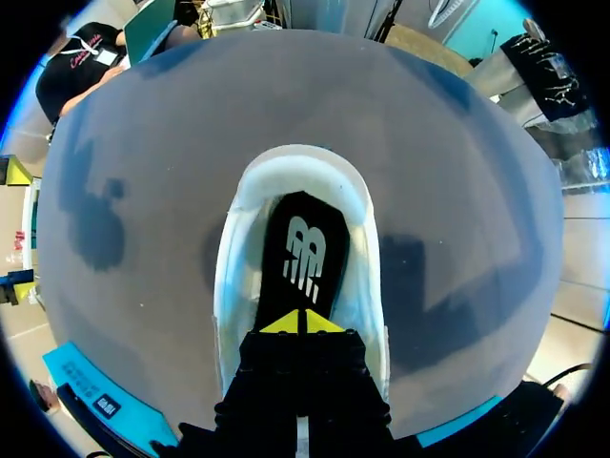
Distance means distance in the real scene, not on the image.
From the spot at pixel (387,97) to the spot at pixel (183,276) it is two hundred ninety-eight millimetres.
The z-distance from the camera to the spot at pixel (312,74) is one hundred seventy-eight millimetres.
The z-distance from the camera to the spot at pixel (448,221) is one hundred eighty-one millimetres.
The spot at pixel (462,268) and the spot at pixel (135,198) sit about three hundred ninety-nine millimetres from each other.
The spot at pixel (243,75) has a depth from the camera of one hundred seventy-seven millimetres.
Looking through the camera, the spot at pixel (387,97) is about one hundred seventy-nine millimetres away.
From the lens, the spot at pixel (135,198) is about one hundred seventy-seven millimetres away.
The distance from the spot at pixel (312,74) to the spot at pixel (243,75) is eighty-one millimetres.
